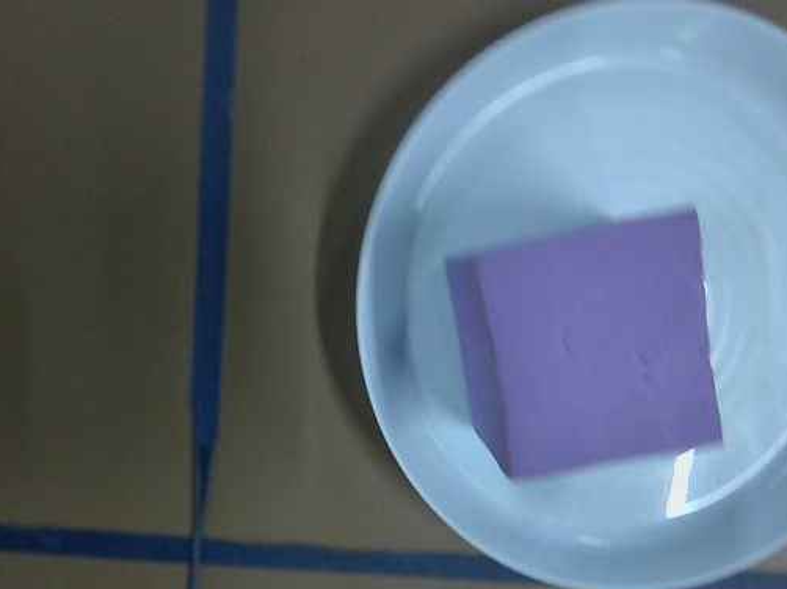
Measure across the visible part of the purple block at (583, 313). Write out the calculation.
Physical span ≈ 6.4 cm
Edges: (570, 234), (609, 461)
Apparent span = sqrt((609 - 570)^2 + (461 - 234)^2) = 230 px
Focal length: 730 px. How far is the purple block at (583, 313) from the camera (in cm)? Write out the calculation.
Depth = focal length * physical span / apparent span = 730 * 6.4 / 230 = 20.3 cm
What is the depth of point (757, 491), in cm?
27.1
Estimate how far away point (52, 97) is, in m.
0.24
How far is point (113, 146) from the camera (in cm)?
23.9
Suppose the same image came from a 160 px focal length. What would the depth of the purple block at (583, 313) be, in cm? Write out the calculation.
Depth = focal length * physical span / apparent span = 160 * 6.4 / 230 = 4.5 cm
